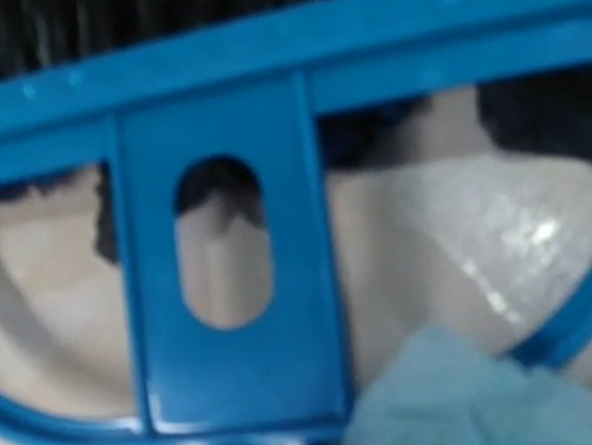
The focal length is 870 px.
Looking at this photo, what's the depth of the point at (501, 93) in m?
0.110 m.
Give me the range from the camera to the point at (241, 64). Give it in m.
0.098 m.
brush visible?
Yes.
